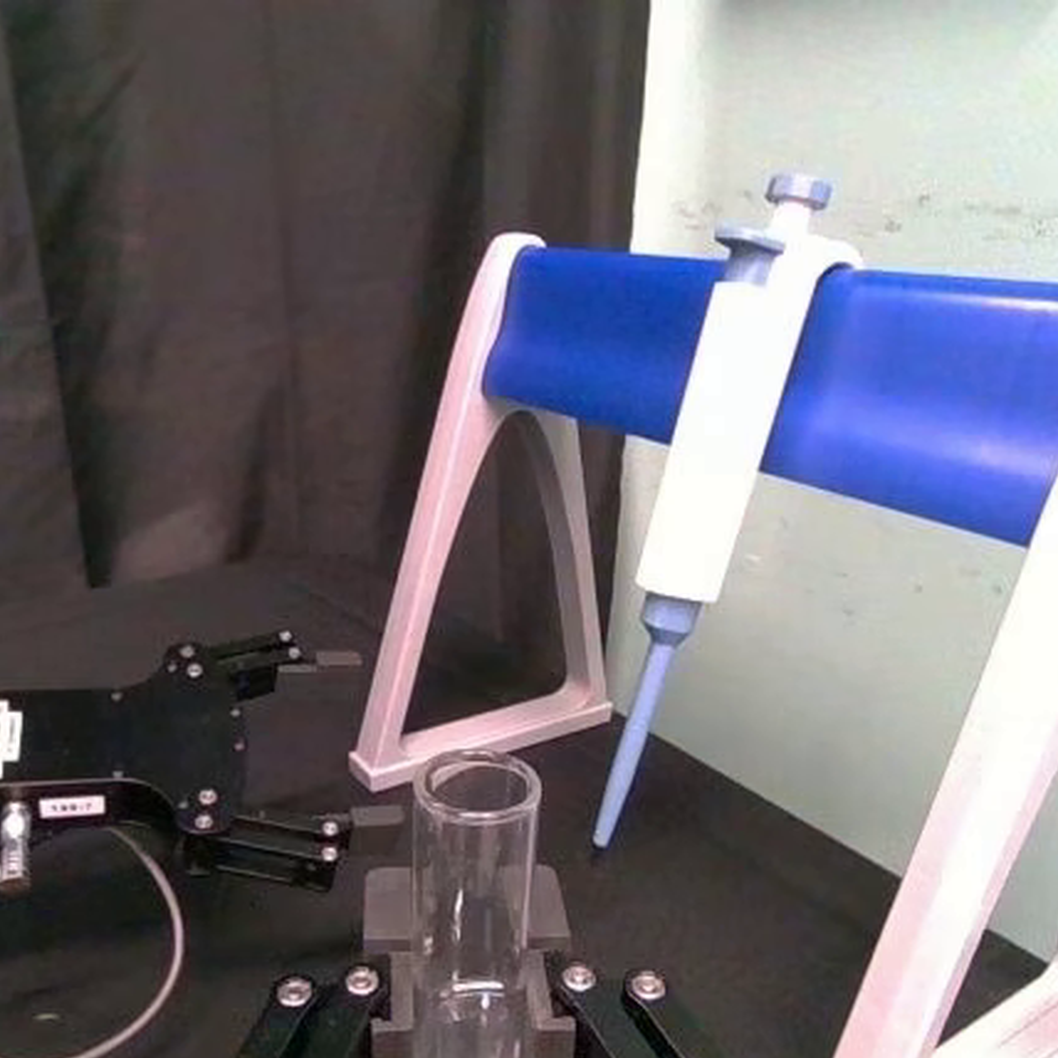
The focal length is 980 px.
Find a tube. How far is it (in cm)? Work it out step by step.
Position in the image: (473, 829)
Endpoints: (416, 923), (527, 923)
Span in the image = 527 - 416 = 111 px
Actual span ≈ 1.6 cm
Depth = focal length · actual span / span in the image = 980 · 1.6 / 111 = 14.1 cm
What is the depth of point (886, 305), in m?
0.30
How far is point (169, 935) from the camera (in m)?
0.42
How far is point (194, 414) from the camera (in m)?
0.77
